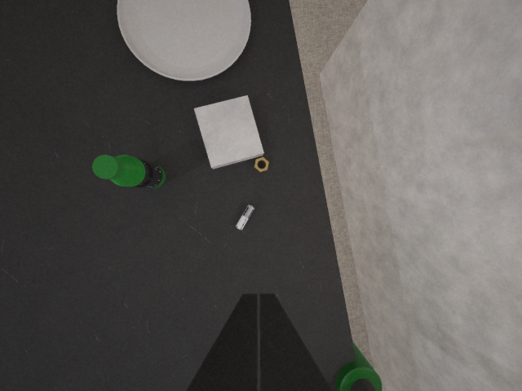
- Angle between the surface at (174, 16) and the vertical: 90°
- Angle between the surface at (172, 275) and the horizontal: 0°
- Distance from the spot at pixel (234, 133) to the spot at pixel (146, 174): 163mm
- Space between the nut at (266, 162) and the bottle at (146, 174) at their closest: 171mm
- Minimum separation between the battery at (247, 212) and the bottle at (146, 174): 161mm
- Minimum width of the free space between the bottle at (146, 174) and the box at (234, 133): 90mm
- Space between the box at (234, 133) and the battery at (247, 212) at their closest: 85mm
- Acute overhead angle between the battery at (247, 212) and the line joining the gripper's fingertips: 59°
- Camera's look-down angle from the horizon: 85°
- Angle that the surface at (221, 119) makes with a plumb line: 90°
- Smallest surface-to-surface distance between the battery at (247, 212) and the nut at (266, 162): 66mm
